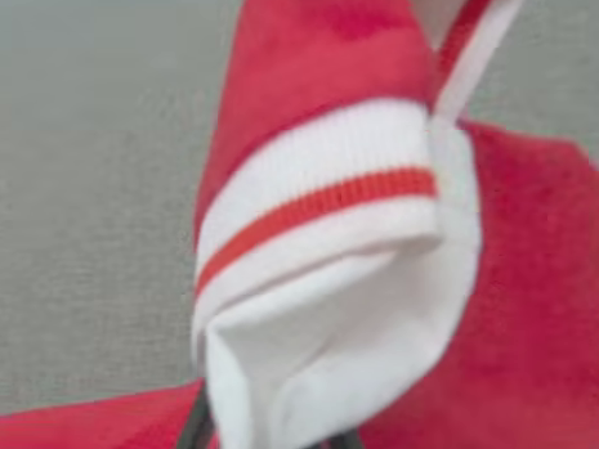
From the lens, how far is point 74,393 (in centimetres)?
25.2

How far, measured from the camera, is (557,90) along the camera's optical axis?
0.280m

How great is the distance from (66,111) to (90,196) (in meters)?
0.093

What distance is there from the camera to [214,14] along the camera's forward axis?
16.26 inches

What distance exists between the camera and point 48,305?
288mm

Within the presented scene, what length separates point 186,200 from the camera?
303mm

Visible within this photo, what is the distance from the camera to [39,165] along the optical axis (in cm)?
36.6

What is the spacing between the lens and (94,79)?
40.9cm

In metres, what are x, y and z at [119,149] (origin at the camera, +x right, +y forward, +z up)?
(-0.099, 0.349, 0.041)

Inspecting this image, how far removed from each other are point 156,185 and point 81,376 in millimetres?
105

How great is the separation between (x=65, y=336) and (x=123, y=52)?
0.220 meters

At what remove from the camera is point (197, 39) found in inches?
15.74

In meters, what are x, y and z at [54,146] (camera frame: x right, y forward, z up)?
(-0.145, 0.373, 0.046)

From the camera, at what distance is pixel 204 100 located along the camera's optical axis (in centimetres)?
35.2

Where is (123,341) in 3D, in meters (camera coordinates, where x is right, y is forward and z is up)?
(-0.075, 0.260, -0.049)

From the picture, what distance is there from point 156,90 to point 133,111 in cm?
1.9
